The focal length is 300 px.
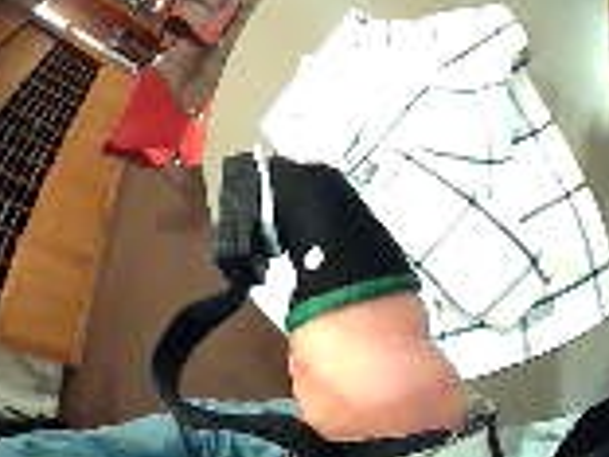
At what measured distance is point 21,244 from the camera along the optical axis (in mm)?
1983

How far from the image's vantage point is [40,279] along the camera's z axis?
2068 mm

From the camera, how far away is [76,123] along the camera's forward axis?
9.192 ft

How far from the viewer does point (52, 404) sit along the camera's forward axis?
76.45 inches

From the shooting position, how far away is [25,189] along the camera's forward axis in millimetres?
2131

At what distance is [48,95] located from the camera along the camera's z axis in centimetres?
254.4

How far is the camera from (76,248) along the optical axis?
244.0 centimetres

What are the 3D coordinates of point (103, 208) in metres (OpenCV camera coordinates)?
(-2.161, -0.131, 2.830)

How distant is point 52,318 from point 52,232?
0.848 meters

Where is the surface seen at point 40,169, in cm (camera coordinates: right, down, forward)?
(-270.0, -48.9, 231.5)

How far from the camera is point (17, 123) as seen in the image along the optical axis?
215.2cm

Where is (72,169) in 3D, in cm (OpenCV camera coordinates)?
(-251.3, -54.8, 262.3)

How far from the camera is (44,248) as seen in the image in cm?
217.5

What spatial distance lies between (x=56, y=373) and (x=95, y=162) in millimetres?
2370
